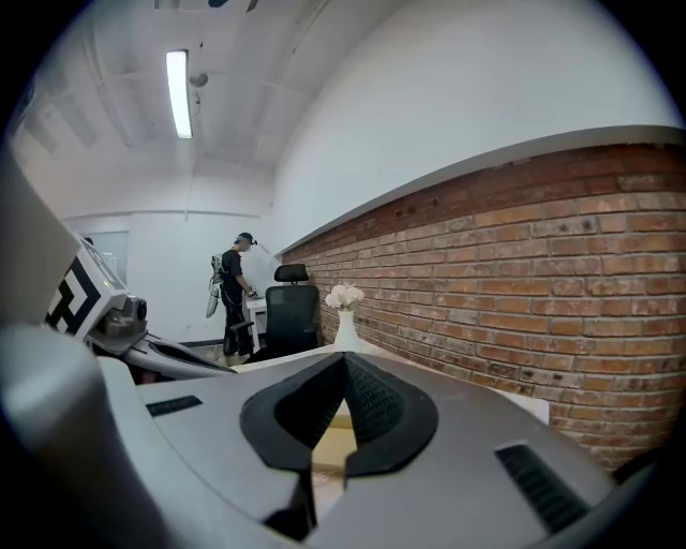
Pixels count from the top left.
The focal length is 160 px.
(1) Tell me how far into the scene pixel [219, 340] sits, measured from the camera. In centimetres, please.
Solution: Pixel [219, 340] sits about 208.1 cm away.
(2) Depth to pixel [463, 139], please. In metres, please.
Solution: It's about 0.358 m away.
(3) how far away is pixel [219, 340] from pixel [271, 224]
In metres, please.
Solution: Somewhere around 2.101 m.
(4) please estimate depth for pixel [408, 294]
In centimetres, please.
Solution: It's 72.3 cm away.
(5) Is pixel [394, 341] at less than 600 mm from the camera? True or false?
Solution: False
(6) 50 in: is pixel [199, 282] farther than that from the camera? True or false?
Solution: True
